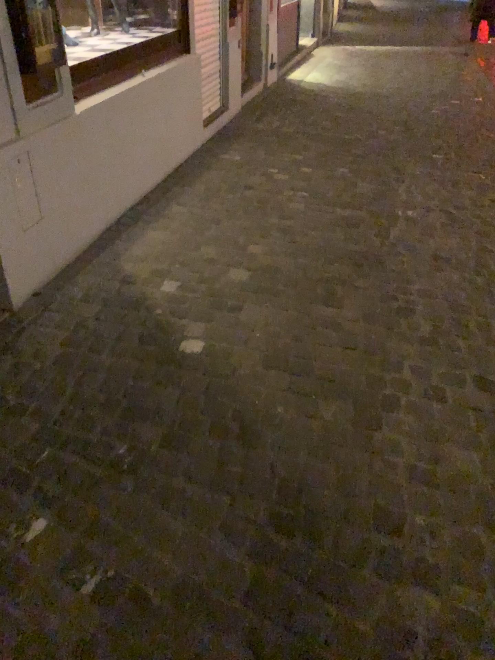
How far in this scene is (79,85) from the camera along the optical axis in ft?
9.41

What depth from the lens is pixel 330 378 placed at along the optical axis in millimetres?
2023

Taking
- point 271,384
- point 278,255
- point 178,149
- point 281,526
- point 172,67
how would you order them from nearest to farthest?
point 281,526 → point 271,384 → point 278,255 → point 172,67 → point 178,149

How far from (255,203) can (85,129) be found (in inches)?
46.3

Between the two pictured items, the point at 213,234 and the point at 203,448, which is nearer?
the point at 203,448

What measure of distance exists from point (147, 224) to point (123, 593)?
85.5 inches

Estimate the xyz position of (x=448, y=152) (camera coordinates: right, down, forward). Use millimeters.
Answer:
(1722, -1454, 4699)

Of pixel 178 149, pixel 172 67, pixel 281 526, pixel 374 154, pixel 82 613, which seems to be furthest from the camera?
pixel 374 154

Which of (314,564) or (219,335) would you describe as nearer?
(314,564)

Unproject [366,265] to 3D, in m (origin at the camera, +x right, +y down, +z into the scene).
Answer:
(0.61, -0.29, 2.82)

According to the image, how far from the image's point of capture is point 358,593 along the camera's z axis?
133 cm

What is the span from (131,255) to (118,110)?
849 millimetres

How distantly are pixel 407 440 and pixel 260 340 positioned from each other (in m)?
0.71

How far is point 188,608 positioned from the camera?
4.22 ft

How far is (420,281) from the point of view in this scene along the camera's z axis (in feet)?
8.86

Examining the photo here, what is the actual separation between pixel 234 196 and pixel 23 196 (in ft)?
5.23

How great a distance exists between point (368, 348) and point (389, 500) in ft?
2.48

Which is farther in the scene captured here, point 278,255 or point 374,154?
point 374,154

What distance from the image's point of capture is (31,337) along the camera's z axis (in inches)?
84.3

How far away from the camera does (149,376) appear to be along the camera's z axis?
197 centimetres

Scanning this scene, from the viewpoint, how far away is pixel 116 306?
2350mm

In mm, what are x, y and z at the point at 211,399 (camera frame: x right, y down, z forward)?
(-120, 263, 1889)

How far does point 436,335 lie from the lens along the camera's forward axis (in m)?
2.30
